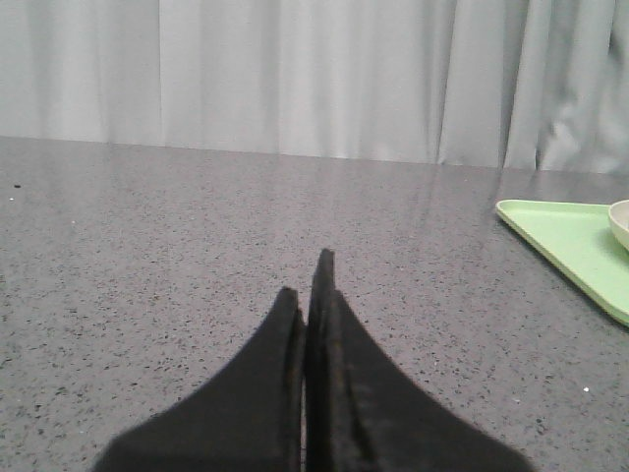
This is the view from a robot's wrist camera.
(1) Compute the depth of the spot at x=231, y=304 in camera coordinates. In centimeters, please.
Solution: About 32.4 cm
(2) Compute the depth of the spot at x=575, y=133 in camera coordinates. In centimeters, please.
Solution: About 77.7 cm
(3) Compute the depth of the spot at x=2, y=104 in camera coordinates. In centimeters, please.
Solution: About 73.3 cm
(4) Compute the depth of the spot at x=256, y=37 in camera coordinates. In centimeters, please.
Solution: About 70.8 cm
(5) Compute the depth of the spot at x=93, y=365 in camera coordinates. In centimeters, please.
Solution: About 25.7 cm
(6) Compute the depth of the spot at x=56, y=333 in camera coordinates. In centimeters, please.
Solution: About 28.1 cm
